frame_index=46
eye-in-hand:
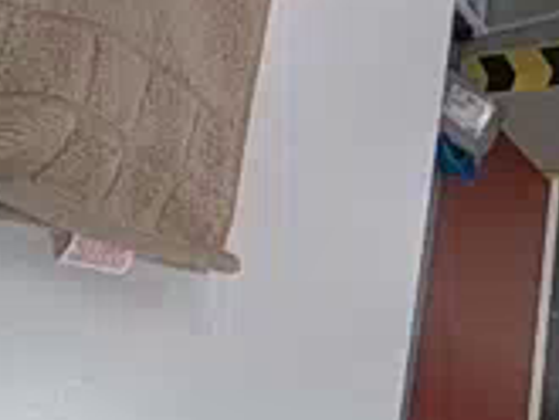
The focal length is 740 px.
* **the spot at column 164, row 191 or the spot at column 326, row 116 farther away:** spot at column 326, row 116
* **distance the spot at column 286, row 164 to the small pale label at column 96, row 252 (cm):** 12
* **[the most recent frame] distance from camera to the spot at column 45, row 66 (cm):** 23
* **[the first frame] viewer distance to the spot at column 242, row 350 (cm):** 32
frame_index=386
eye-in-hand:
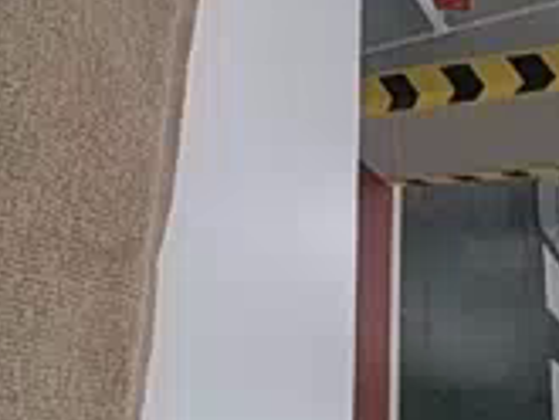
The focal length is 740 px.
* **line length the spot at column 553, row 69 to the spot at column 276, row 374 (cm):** 188
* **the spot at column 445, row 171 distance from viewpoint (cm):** 280
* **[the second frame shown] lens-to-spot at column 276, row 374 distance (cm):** 39
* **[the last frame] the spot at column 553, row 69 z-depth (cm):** 205
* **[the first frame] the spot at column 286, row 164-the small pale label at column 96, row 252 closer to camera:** small pale label at column 96, row 252
